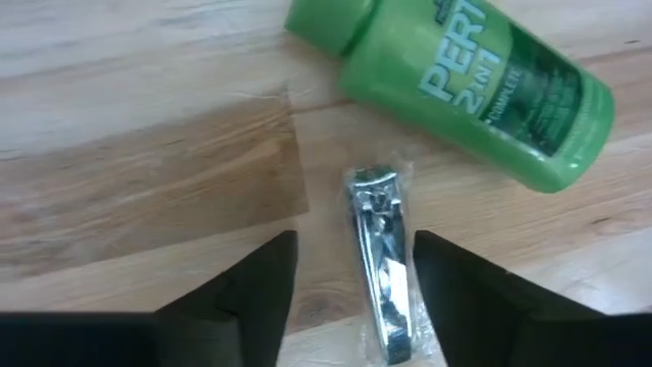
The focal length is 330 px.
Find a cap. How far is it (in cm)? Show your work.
Location: (324, 20)
Endpoints: (286, 28), (359, 28)
Size in pixels = 359 - 286 = 73 px
Actual size ≈ 1.7 cm
Depth = focal length * actual size / size in pixels = 330 * 1.7 / 73 = 7.7 cm
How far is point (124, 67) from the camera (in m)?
0.07
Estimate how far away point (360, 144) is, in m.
0.09
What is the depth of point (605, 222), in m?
0.11
